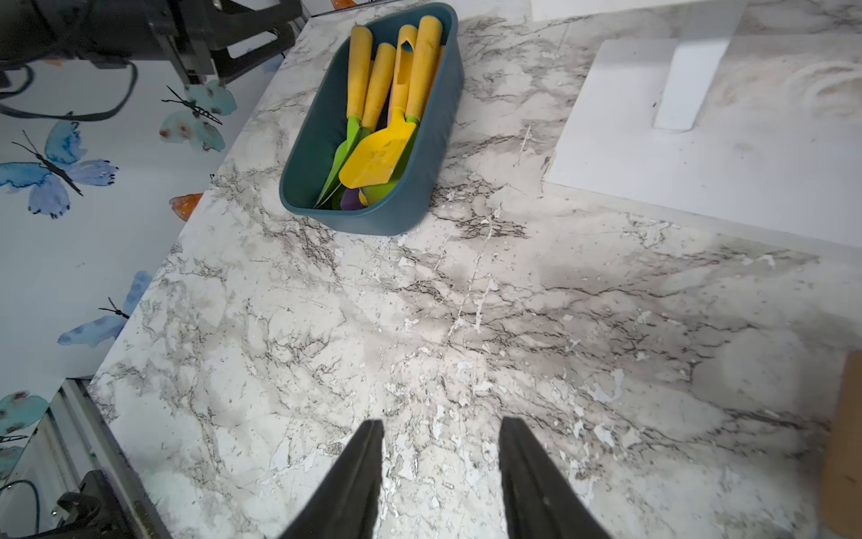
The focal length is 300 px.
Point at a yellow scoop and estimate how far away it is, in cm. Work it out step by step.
Pixel: (369, 167)
Edges: (358, 187), (442, 30)
Apparent size = √((442 − 358)² + (187 − 30)²) = 178 px
True size ≈ 18.6 cm
Distance from the camera = focal length × true size ÷ apparent size = 300 × 18.6 ÷ 178 = 31.3 cm
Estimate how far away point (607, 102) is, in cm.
25.9
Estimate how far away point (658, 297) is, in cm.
21.0
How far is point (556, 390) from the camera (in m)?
0.21
